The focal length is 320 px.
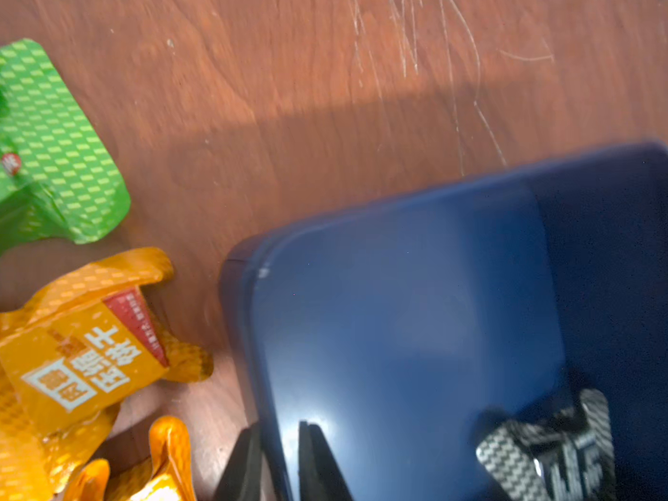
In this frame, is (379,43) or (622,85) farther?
(622,85)

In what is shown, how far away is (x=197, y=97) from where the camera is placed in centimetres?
12.8

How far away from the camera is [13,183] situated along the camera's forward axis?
0.088 meters

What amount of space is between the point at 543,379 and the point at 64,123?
273mm

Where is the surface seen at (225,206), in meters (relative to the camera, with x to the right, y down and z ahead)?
(-0.047, -0.018, 0.133)

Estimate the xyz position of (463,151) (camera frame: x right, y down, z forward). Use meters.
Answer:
(0.069, -0.051, 0.191)

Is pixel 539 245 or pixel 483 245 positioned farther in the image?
pixel 539 245

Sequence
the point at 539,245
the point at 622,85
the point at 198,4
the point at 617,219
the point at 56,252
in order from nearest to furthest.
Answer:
the point at 56,252 < the point at 198,4 < the point at 617,219 < the point at 539,245 < the point at 622,85

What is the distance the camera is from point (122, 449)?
11.3cm

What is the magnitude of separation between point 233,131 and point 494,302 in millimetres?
167

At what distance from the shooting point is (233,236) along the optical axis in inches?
5.27

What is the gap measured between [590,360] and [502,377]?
0.054 metres

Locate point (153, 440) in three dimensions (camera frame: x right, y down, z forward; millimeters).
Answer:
(-66, 65, 108)

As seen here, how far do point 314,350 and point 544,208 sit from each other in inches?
6.49

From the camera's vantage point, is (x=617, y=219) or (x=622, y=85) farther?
(x=622, y=85)

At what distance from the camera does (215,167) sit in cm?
13.1

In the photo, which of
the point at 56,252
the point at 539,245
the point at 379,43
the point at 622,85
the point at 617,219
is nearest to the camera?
the point at 56,252

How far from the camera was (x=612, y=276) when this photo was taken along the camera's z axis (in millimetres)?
199

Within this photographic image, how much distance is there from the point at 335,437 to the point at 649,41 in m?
0.330

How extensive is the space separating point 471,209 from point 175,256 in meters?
0.158

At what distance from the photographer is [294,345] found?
0.473 ft

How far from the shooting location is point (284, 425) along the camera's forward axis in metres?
0.141

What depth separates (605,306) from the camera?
204 mm
